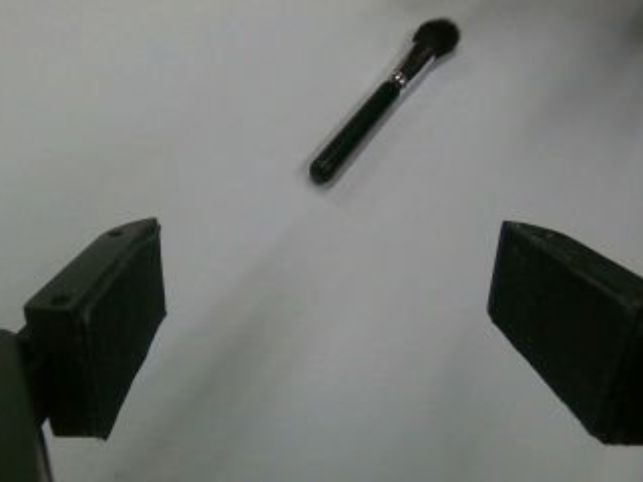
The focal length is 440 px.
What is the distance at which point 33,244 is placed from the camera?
153mm

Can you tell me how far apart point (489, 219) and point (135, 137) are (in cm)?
17.1

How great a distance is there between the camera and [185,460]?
0.440 ft

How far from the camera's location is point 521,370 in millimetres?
183

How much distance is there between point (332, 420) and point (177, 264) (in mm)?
81

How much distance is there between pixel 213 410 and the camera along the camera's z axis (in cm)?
14.3

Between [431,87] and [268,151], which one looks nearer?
[268,151]

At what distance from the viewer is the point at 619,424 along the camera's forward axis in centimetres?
6.8

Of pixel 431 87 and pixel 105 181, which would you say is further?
pixel 431 87

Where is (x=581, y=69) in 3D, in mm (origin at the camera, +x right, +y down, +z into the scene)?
(171, -114, 303)

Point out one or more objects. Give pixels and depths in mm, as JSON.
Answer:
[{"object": "makeup brush", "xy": [380, 99], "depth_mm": 224}, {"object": "white bench", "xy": [59, 121], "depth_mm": 181}]

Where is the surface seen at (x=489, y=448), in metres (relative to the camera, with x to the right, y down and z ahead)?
(0.061, 0.076, 0.164)

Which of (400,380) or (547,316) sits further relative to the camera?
(400,380)

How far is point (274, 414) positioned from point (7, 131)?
159mm

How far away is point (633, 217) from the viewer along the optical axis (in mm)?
245

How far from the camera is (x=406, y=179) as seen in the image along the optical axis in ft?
0.714

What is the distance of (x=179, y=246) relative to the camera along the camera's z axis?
0.554 ft

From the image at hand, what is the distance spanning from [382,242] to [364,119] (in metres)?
0.063
